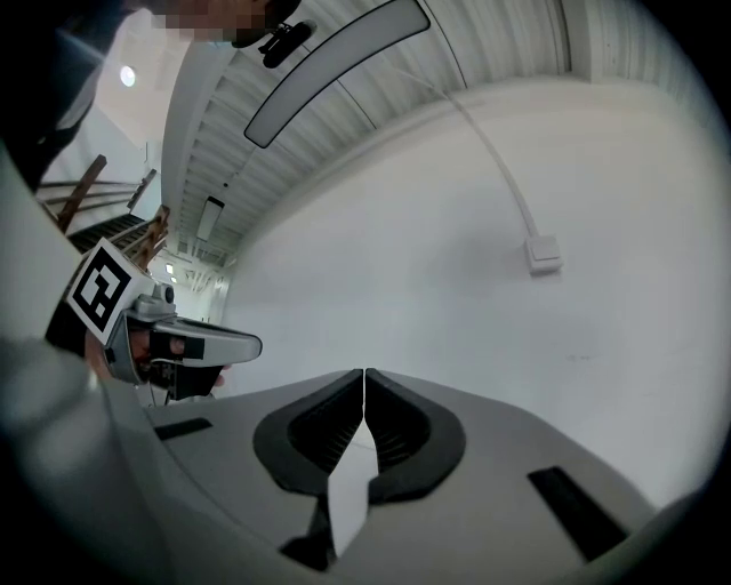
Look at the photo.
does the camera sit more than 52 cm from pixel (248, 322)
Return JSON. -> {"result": true}
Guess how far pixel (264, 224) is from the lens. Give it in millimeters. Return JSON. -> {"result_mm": 1664}
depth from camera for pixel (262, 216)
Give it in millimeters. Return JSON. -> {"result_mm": 1855}
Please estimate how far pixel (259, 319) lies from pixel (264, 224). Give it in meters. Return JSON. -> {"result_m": 1.132}
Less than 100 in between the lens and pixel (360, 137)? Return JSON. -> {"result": true}
